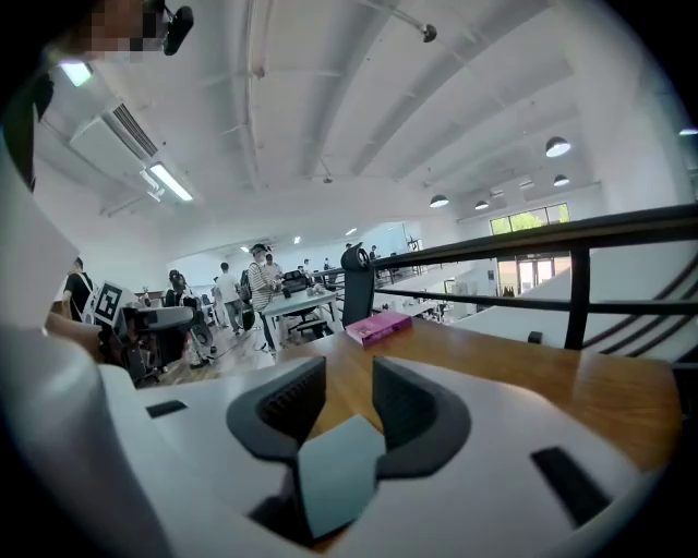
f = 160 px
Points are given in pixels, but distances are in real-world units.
Can you estimate how far point [292, 201] is from point [365, 396]?
Answer: 4.40 metres
Can you estimate how far point [244, 353] is from point [329, 343]?
Answer: 2.45 metres
Can you estimate how far point [354, 194] is from point [205, 352]?
Answer: 5.07 metres
